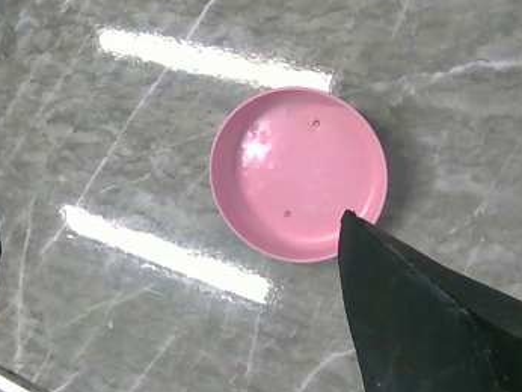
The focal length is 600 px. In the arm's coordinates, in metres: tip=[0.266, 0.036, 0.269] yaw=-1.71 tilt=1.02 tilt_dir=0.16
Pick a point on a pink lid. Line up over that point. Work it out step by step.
Pink lid: at (297, 157)
Going straight down, the gripper lands at: (356, 208)
Offset right in the image: about -0.035 m
Offset up in the image: about 0.032 m
Image right, in the arm's axes = (cos(yaw), sin(yaw)) = (cos(-1.71), sin(-1.71)) = (-0.139, -0.990)
Image up, in the arm's axes = (-sin(yaw), cos(yaw)) = (0.990, -0.139)
Move = offset right * image right + offset up * image up = -0.035 * (-0.139, -0.990) + 0.032 * (0.990, -0.139) = (0.037, 0.030) m
New position = tip + move = (0.266, 0.036) + (0.037, 0.030) = (0.303, 0.066) m
Distance to move = sqrt(0.037^2 + 0.030^2) = 0.048 m
Already lined up (within 0.02 m)? 0.048 >= 0.02, so no
